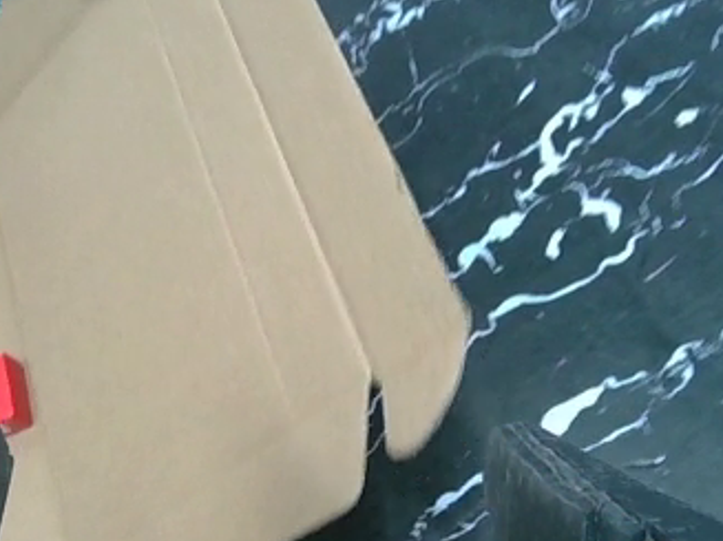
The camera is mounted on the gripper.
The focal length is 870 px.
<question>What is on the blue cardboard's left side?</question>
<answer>The cardboard is tan, not blue, and a small red object is at its left.</answer>
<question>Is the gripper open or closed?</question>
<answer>It looks open.</answer>
<question>Of the two, pixel (332,442) and the point seen at (197,248), which one is farther back?</question>
<answer>point seen at (197,248)</answer>
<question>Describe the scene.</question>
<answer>A flat piece of tan cardboard with crease lines and a notch lies on a black surface with white marble-like veins. A small red object is partly visible at the left edge. Dark parts, likely the gripper's fingers, show at the lower right and lower left edges.</answer>
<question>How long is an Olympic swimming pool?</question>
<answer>An Olympic swimming pool is 50 metres long.</answer>
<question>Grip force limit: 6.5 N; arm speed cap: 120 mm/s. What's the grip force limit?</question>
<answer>The grip force limit is 6.5 N.</answer>
